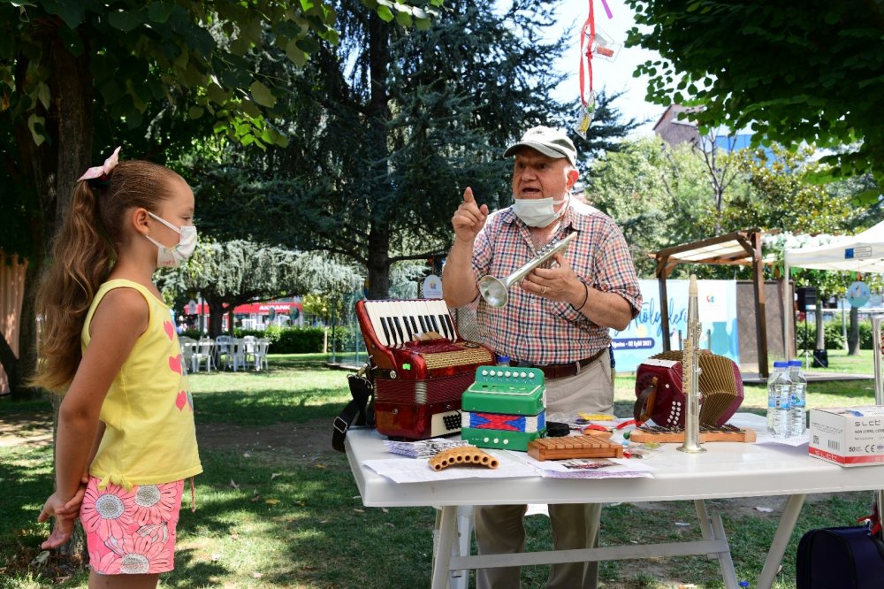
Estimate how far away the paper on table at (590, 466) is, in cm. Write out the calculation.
Opposite edges: (527, 463), (650, 468)
Physical span ≈ 32.2 cm
Span in pixels = sqrt((650 - 527)^2 + (468 - 463)^2) = 123 px
Focal length ≈ 710 px
Distance from the camera = focal length * physical span / span in pixels = 710 * 32.2 / 123 = 185.9 cm
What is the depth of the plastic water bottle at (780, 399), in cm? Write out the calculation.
Opposite edges: (780, 361), (778, 438)
Physical span ≈ 26.5 cm
Span in pixels = sqrt((780 - 778)^2 + (438 - 361)^2) = 77 px
Distance from the camera = focal length * physical span / span in pixels = 710 * 26.5 / 77 = 244.4 cm
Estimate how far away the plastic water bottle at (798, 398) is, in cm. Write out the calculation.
Opposite edges: (796, 360), (800, 436)
Physical span ≈ 26.2 cm
Span in pixels = sqrt((800 - 796)^2 + (436 - 360)^2) = 76 px
Distance from the camera = focal length * physical span / span in pixels = 710 * 26.2 / 76 = 244.8 cm
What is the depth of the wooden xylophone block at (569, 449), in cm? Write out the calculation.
Opposite edges: (527, 449), (622, 445)
Physical span ≈ 26.9 cm
Span in pixels = sqrt((622 - 527)^2 + (449 - 445)^2) = 95 px
Distance from the camera = focal length * physical span / span in pixels = 710 * 26.9 / 95 = 201.0 cm
